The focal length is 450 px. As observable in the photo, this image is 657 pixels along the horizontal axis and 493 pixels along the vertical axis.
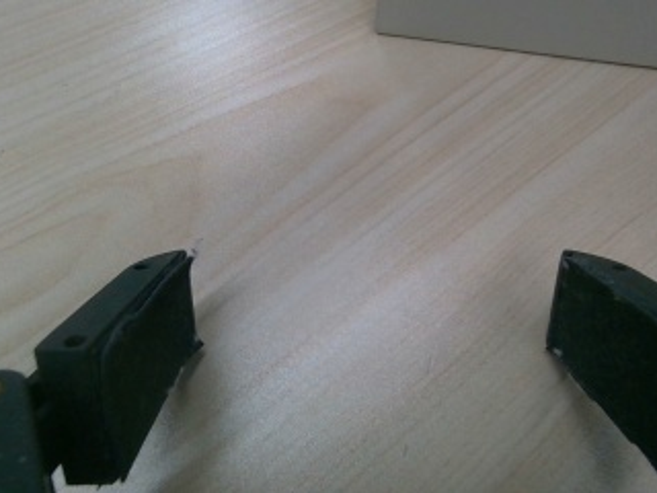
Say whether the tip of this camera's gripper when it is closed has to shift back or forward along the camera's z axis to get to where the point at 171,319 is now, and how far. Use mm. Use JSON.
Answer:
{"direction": "back", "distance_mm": 31}

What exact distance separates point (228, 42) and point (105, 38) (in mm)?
45

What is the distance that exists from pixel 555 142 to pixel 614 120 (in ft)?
0.07

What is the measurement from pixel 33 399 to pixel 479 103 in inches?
5.47

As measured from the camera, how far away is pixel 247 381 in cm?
10.3

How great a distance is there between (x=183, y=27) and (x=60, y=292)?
0.10 metres

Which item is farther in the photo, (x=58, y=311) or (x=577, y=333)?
(x=58, y=311)

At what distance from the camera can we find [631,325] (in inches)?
2.70

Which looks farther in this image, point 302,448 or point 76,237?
point 76,237

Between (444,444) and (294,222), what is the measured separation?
6.6cm

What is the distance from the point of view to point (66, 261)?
0.12m

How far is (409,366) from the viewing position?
0.10m

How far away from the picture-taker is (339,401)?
0.10 meters

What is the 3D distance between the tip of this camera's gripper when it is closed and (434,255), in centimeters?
2.0

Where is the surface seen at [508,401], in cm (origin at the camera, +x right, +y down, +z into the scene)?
(4.1, 3.5, 10.1)

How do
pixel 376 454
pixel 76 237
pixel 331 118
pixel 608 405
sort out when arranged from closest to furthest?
pixel 608 405
pixel 376 454
pixel 76 237
pixel 331 118

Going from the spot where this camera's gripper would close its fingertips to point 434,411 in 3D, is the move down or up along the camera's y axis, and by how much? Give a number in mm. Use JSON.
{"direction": "down", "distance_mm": 31}

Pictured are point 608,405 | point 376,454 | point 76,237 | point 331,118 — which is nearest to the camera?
point 608,405

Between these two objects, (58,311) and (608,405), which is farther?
(58,311)

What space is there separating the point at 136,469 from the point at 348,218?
7.7 cm

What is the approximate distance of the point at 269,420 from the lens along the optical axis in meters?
0.10

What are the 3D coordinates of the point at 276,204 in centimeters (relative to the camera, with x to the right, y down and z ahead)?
(-1.5, -1.2, 12.5)

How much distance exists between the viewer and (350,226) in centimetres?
12.2

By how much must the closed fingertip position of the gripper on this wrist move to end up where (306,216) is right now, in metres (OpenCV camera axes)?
(-0.016, -0.015, 0.011)

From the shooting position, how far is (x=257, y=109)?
0.14 metres

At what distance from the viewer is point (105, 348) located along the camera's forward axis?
62 mm

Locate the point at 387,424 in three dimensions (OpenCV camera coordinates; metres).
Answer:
(0.013, 0.039, 0.099)
